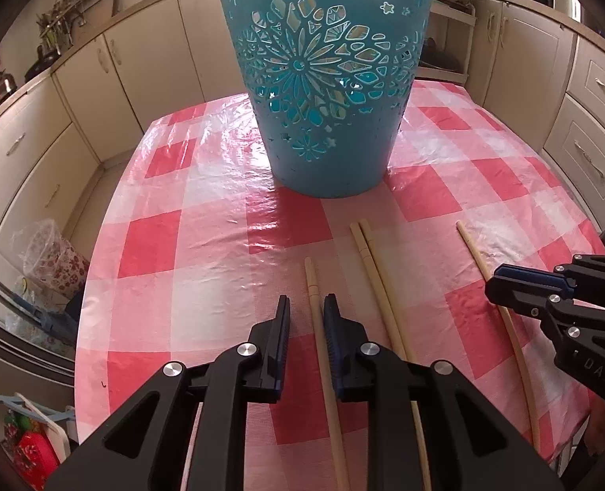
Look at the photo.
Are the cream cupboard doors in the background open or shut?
Shut.
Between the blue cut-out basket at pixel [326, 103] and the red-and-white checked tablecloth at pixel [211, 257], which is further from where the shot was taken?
The red-and-white checked tablecloth.
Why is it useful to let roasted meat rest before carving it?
Resting helps the meat keep more of its juices when it is cut.
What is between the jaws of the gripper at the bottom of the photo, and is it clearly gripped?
A thin wooden stick, not clearly gripped.
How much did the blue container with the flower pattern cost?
Can't tell from the photo.
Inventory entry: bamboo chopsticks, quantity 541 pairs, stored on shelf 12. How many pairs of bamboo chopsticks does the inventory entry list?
The entry lists 541 pairs of bamboo chopsticks.
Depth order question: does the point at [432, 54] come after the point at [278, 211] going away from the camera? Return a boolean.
True
